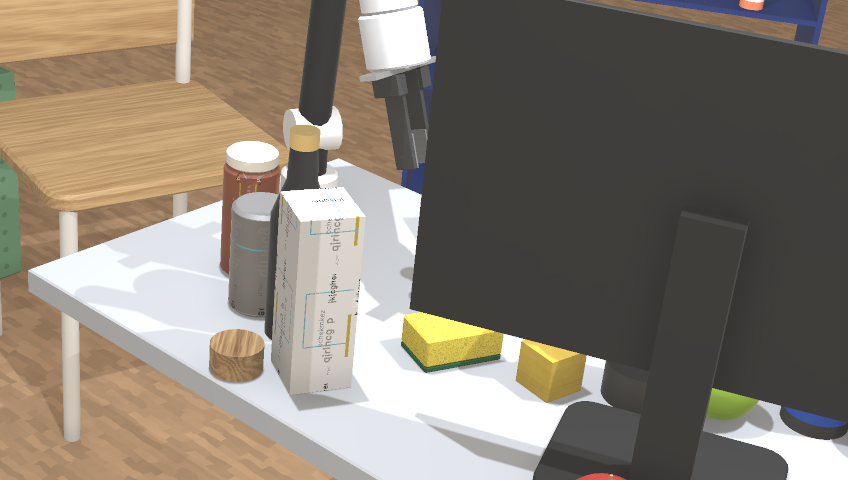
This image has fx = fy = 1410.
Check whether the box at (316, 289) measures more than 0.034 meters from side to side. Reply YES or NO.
YES
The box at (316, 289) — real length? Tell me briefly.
From one end to the other, the box at (316, 289) is roughly 0.2 meters.
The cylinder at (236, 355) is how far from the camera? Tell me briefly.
Seen from the camera, the cylinder at (236, 355) lies at a depth of 1.4 meters.
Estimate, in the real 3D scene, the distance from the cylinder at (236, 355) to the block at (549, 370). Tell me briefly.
From the cylinder at (236, 355) to the block at (549, 370) it is 0.3 meters.
